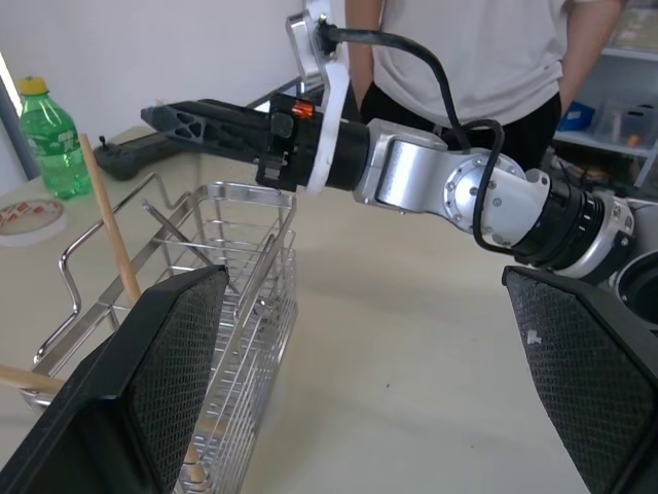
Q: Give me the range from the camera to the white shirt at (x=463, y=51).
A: 80 centimeters
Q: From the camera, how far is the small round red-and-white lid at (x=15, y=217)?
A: 52 centimeters
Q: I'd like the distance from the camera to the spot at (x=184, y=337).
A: 7 centimeters
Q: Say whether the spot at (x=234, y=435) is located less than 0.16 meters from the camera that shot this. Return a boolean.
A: false
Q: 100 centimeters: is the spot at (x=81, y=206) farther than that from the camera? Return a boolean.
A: false
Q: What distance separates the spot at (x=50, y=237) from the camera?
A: 50 centimeters
